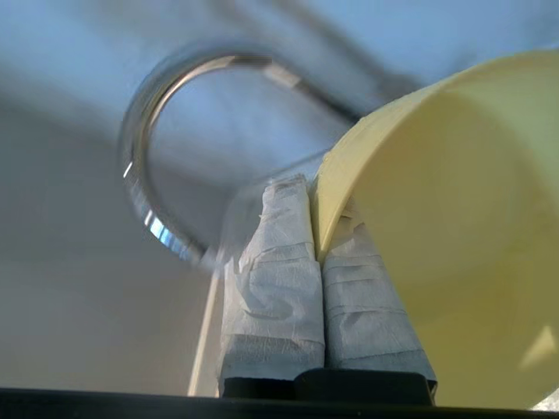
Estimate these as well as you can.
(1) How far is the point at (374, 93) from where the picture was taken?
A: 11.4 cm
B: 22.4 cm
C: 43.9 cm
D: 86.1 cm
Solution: C
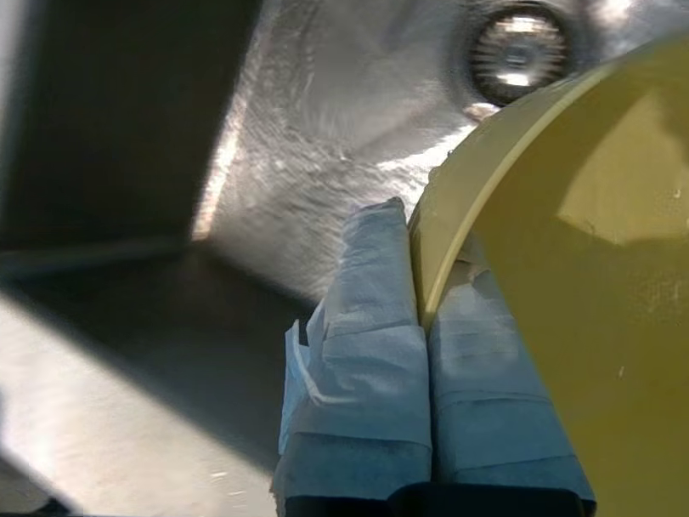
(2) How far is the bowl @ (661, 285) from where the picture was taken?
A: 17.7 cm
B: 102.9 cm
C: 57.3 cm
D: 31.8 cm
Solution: A
